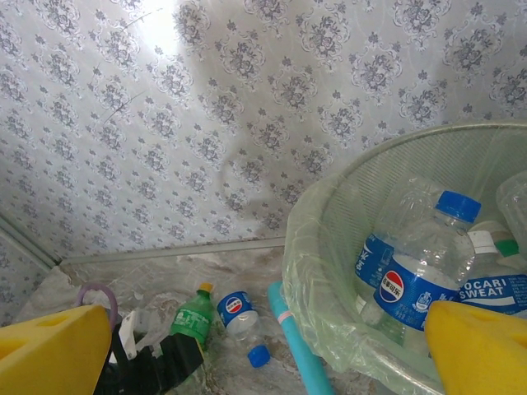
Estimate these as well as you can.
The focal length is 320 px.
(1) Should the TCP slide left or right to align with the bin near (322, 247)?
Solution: right
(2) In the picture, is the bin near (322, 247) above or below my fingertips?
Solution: above
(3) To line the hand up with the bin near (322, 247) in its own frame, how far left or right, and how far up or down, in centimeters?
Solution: right 4.6 / down 7.5
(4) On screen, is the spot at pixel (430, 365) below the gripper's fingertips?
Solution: yes
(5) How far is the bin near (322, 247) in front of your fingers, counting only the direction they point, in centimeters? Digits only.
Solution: 14.9
